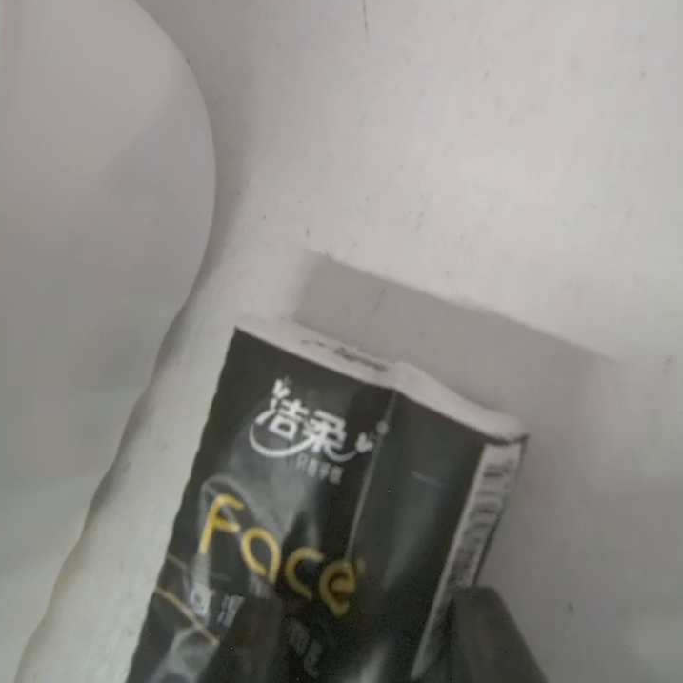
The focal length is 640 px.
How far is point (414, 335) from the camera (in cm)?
10.8
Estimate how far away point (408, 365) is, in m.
0.106
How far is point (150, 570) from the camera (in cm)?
12.0
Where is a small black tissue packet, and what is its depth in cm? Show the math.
Position in the image: (353, 473)
Edges: (175, 519), (446, 604)
Span in the image = √((446 - 175)² + (604 - 519)²) = 284 px
Actual span ≈ 3.9 cm
Distance from the camera = focal length · actual span / span in the image = 640 · 3.9 / 284 = 8.8 cm
